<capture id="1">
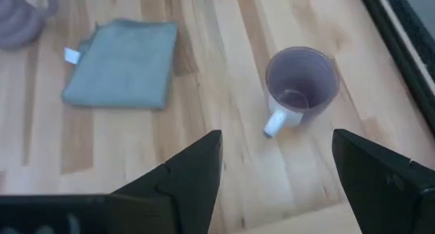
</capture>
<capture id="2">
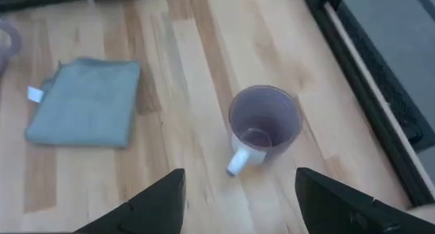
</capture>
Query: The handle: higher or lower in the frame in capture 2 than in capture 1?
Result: lower
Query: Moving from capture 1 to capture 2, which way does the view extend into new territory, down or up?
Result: up
